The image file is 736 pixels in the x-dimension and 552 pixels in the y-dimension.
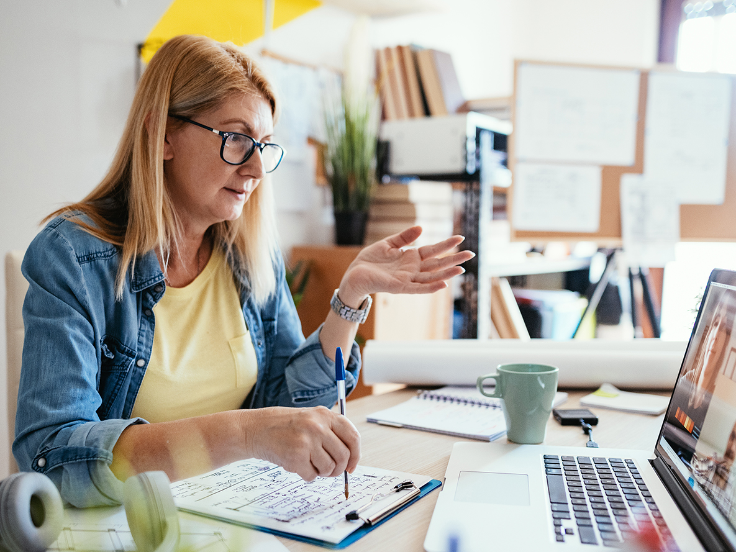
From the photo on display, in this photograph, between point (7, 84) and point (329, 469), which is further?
point (7, 84)

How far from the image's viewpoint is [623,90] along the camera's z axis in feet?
7.40

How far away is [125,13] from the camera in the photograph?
1.87 m

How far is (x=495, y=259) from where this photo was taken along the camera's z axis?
2.59 meters

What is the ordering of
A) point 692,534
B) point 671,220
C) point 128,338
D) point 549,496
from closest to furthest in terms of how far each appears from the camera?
point 692,534 → point 549,496 → point 128,338 → point 671,220

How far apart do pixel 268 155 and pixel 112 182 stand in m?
0.26

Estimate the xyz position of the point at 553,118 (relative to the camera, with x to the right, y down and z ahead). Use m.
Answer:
(0.66, -0.56, 2.21)

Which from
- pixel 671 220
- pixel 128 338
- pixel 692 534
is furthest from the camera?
pixel 671 220

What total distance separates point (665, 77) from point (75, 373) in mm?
2235

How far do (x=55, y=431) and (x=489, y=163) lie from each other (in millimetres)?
1918

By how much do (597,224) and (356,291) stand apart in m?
1.50

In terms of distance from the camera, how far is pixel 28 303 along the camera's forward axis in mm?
816

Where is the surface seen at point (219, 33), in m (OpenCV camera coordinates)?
(-0.47, -0.77, 2.03)

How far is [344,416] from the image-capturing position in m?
0.66

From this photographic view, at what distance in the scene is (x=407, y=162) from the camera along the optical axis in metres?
2.44

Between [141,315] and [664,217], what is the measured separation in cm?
195

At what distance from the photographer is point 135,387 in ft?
3.12

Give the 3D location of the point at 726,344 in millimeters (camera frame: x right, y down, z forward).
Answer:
(365, 70, 631)

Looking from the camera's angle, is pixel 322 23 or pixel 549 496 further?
pixel 322 23

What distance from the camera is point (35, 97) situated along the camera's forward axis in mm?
1691

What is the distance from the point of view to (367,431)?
0.92m

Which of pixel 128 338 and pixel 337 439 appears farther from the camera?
pixel 128 338

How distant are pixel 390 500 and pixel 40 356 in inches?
17.6
